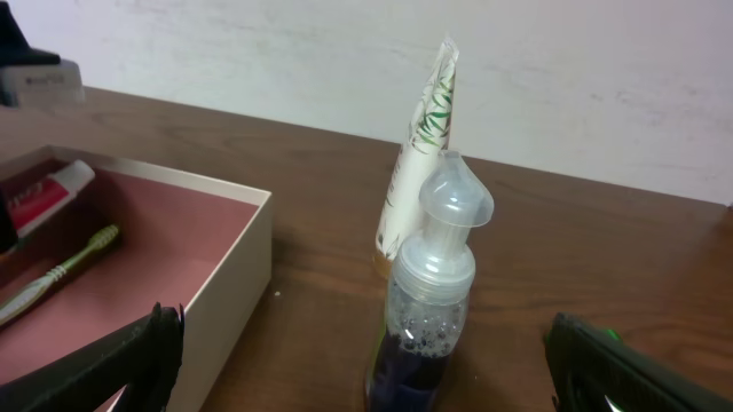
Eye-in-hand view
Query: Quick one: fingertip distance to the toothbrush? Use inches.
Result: 11.3 inches
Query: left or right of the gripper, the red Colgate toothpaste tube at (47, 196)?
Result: left
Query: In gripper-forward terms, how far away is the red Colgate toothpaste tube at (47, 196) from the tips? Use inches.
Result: 6.0 inches
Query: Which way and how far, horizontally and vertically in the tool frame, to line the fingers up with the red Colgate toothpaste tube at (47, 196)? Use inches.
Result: 8.3 inches to the left / 1.0 inches down
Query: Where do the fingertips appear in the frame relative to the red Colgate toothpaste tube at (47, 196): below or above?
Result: below
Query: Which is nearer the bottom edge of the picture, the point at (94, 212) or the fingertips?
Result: the fingertips
